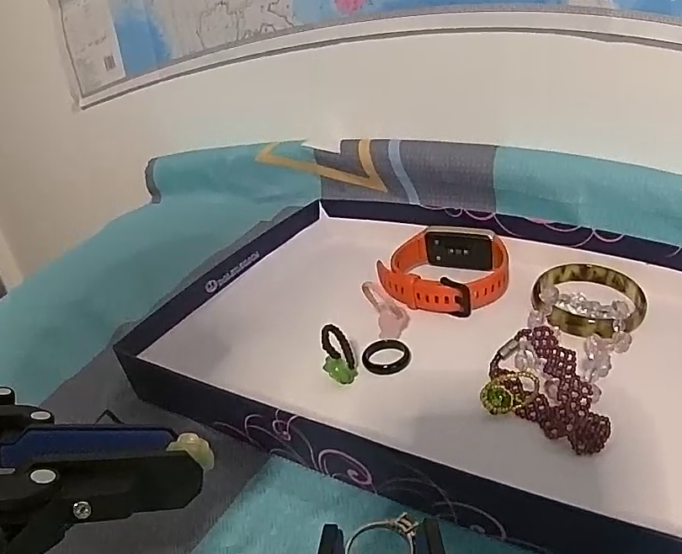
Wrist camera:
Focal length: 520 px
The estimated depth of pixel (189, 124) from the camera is 578 mm.
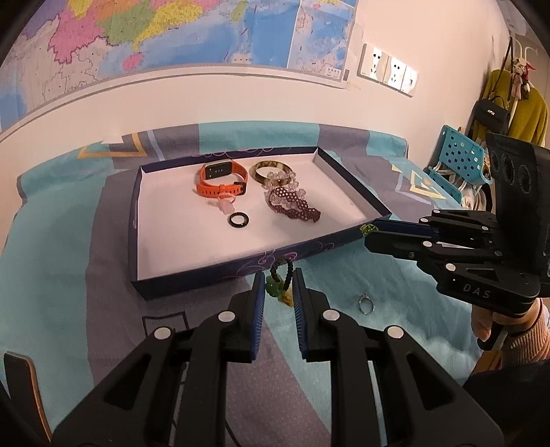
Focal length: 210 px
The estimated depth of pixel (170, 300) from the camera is 158 mm.
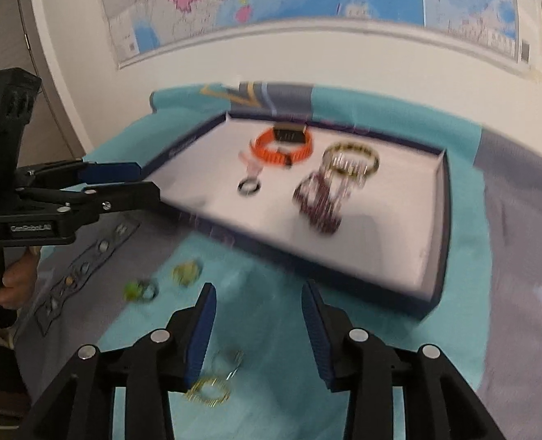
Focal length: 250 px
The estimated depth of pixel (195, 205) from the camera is 240 mm.
